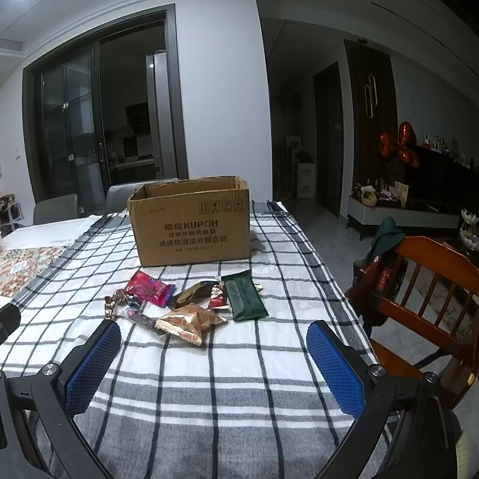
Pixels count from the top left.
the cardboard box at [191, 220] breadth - 228 mm
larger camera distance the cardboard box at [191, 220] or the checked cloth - the cardboard box
